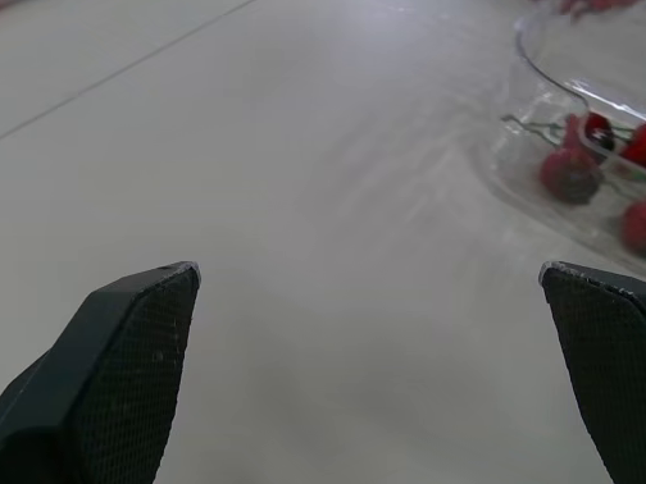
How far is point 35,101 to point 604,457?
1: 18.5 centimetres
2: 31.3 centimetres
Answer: 2
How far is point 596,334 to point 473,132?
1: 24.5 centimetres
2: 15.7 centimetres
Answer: 1
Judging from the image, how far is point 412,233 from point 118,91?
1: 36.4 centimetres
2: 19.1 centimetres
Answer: 2
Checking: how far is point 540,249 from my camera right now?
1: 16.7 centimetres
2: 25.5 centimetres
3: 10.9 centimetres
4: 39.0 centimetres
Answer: 2
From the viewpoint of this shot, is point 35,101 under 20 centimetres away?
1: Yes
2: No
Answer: 2
